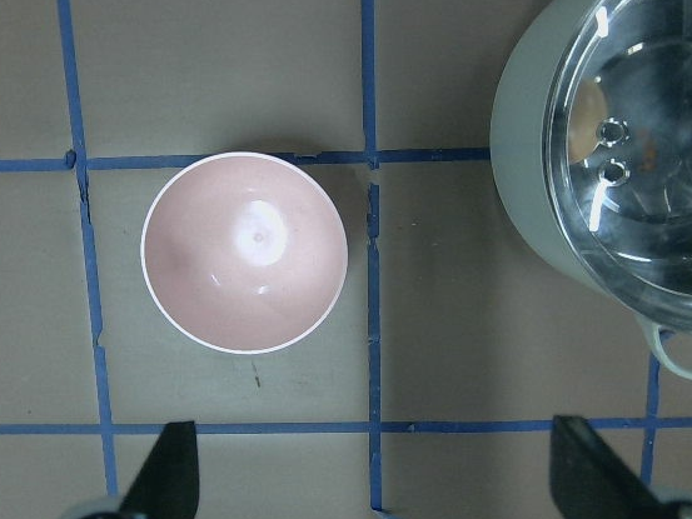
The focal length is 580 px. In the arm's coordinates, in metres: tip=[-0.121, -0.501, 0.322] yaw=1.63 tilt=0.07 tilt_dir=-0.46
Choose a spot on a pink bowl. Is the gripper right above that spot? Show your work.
Pink bowl: at (244, 240)
Where the gripper would land: (353, 232)
Error right in the image ≈ -0.089 m
Error up in the image ≈ -0.006 m
Image right, in the arm's axes = (cos(yaw), sin(yaw)) = (cos(1.63), sin(1.63)) = (-0.059, 0.998)
Image up, in the arm's axes = (-sin(yaw), cos(yaw)) = (-0.998, -0.059)
Move = error right × image right + error up × image up = -0.089 × (-0.059, 0.998) + (-0.006) × (-0.998, -0.059) = (0.011, -0.088) m
Goal = tip + move = (-0.121, -0.501) + (0.011, -0.088) = (-0.110, -0.589) m
Distance to move = √(0.011² + (-0.088)²) = 0.089 m
Lined up (within 0.02 m)? 0.089 ≥ 0.02, so no
